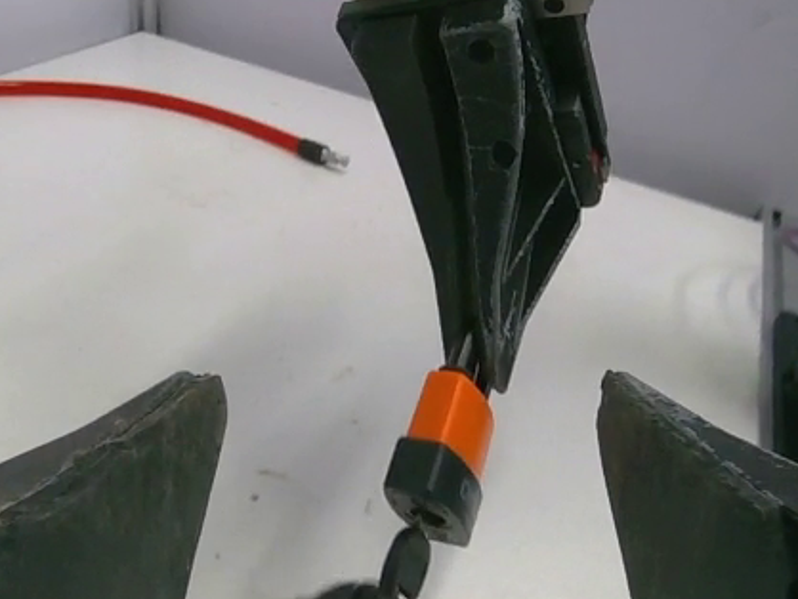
What is the distance that the fingertips are from the key at (401, 569)?
a: 3 cm
b: 9 cm
c: 2 cm
d: 5 cm

b

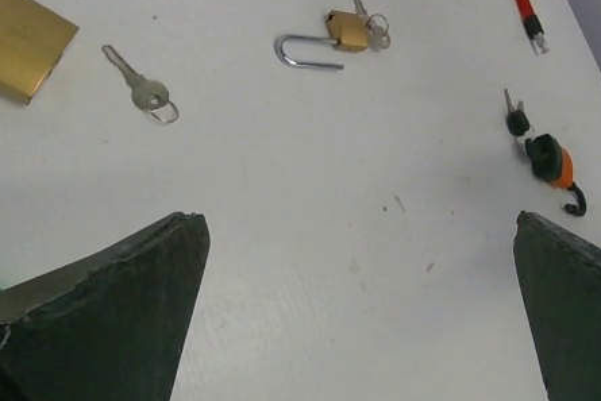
What is the distance that the fingertips are from the larger padlock at (4, 37)?
a: 19 cm
b: 28 cm

a

